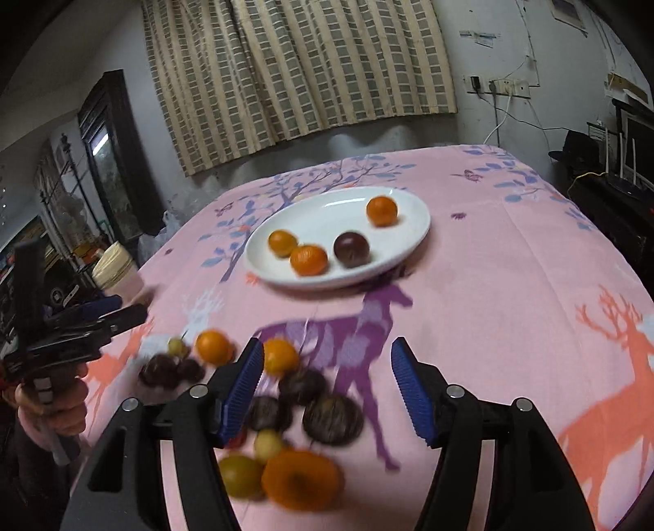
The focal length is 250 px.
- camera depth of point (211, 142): 106.1cm
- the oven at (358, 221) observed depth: not in the image
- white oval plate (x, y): (327, 204)
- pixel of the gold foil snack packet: not in view
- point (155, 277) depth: 43.8cm
